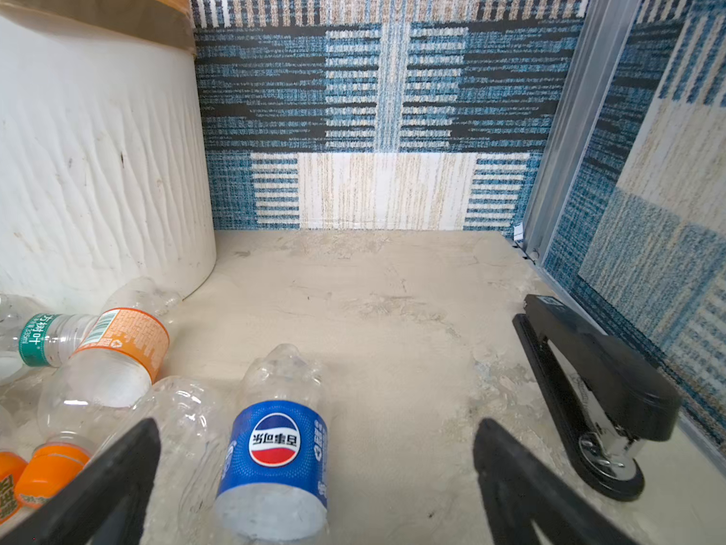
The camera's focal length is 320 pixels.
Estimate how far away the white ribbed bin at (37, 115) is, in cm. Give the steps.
Real size ≈ 21.1 cm
Edge pixels: (39, 14), (39, 300)
Size in the image = 300 − 14 = 286 px
Distance = focal length × real size ÷ size in the image = 320 × 21.1 ÷ 286 = 23.6 cm
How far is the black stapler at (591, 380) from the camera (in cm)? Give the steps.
Real size ≈ 7.2 cm
Edge pixels: (558, 433), (619, 339)
Size in the image = √((619 − 558)² + (433 − 339)²) = 112 px
Distance = focal length × real size ÷ size in the image = 320 × 7.2 ÷ 112 = 20.6 cm
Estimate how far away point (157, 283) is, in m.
0.325
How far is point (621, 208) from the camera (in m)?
0.353
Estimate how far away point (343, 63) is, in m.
0.412
